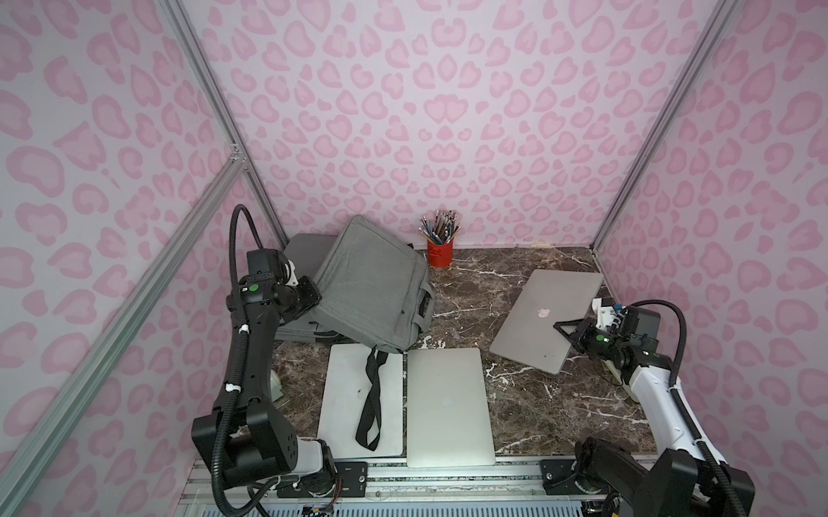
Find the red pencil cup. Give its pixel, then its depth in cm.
(440, 255), 112.2 cm
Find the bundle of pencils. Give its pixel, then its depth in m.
(440, 231), 1.113 m
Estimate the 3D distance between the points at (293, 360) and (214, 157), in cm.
60.1
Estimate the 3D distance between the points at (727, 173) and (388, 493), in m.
1.066
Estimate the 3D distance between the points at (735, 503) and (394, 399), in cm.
66.6
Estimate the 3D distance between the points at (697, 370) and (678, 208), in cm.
43.2
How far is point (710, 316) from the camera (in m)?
0.793
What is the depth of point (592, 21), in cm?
74.7
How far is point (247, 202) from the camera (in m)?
1.019
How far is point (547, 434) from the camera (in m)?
0.814
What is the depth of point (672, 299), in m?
0.909
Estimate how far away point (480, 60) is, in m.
0.806
